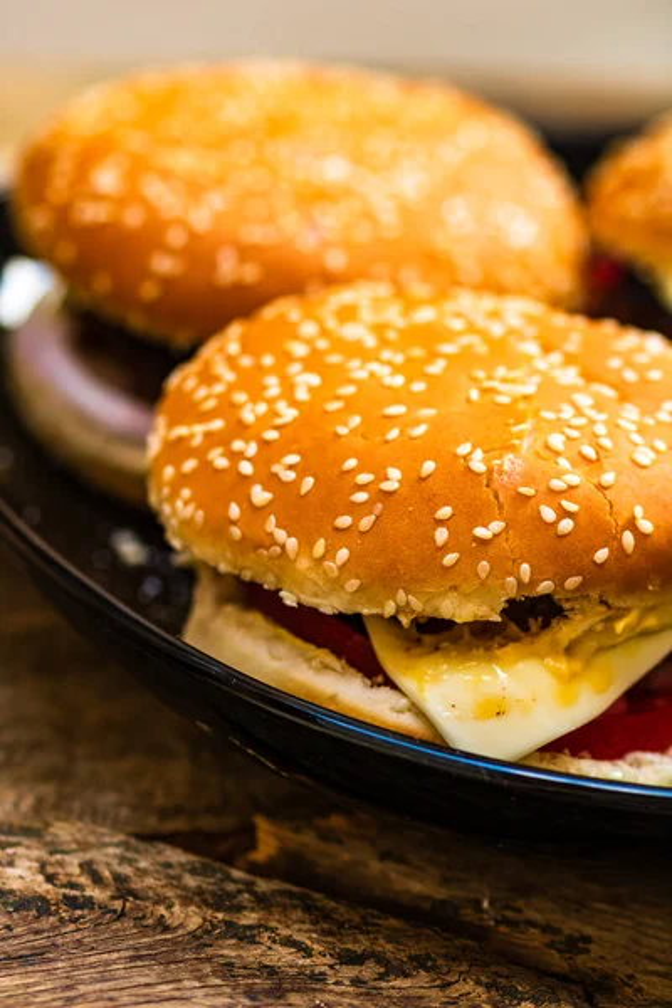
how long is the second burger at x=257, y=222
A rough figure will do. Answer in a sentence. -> Measured end to end, the second burger at x=257, y=222 is approximately 11 cm.
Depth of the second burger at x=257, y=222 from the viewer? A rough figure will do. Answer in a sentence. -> Looking through the camera, the second burger at x=257, y=222 is about 31 cm away.
